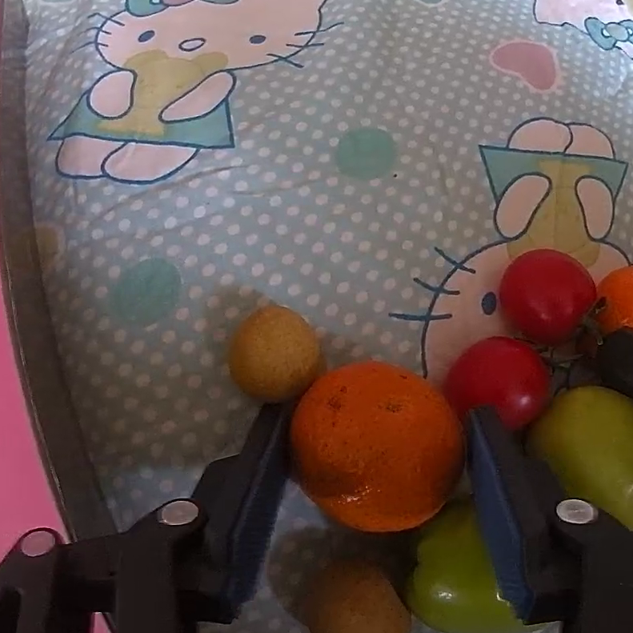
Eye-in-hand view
So how far away from us is the large orange at (377, 442) in this picture?
(a) 10.1 cm
(b) 20.9 cm
Answer: (a)
So how far away from us is the cartoon-cat bedsheet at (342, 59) in this picture?
(a) 16.9 cm
(b) 25.3 cm
Answer: (a)
Could a parallel gripper set to 2.1 cm close around the large orange at (377, 442)?
(a) Yes
(b) No
Answer: (b)
If you measured straight from the large orange at (377, 442) to the cartoon-cat bedsheet at (342, 59) with a ruler, what would you get?
(a) 20.7 cm
(b) 9.1 cm
(c) 13.8 cm
(d) 31.2 cm
Answer: (c)
